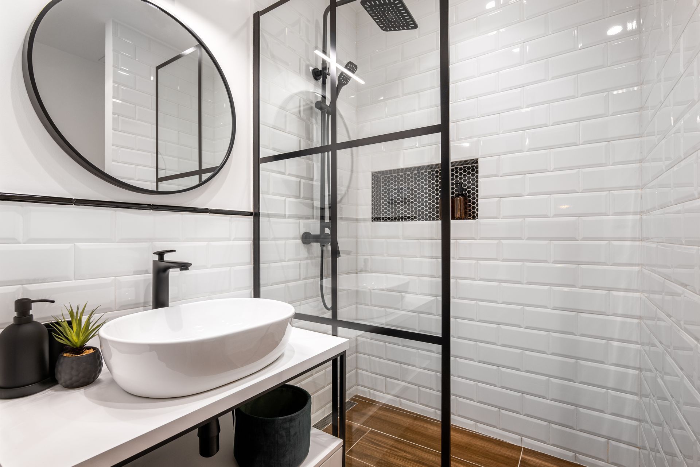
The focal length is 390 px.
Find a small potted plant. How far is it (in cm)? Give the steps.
Location: (76, 349)
Edges: (77, 387), (78, 304)
Apparent size = sqrt((78 - 77)^2 + (387 - 304)^2) = 83 px
Physical size ≈ 15.5 cm
Depth = focal length * physical size / apparent size = 390 * 15.5 / 83 = 72.8 cm
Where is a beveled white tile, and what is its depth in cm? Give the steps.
Location: (67, 224)
Edges: (24, 223), (113, 224)
Apparent size = sqrt((113 - 24)^2 + (224 - 223)^2) = 89 px
Physical size ≈ 19.6 cm
Depth = focal length * physical size / apparent size = 390 * 19.6 / 89 = 85.9 cm
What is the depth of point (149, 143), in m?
1.021
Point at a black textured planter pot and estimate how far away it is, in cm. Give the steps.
Location: (78, 369)
Edges: (56, 378), (101, 360)
Apparent size = sqrt((101 - 56)^2 + (378 - 360)^2) = 48 px
Physical size ≈ 9.0 cm
Depth = focal length * physical size / apparent size = 390 * 9.0 / 48 = 73.1 cm
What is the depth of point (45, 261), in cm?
84.0
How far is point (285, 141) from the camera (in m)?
1.235
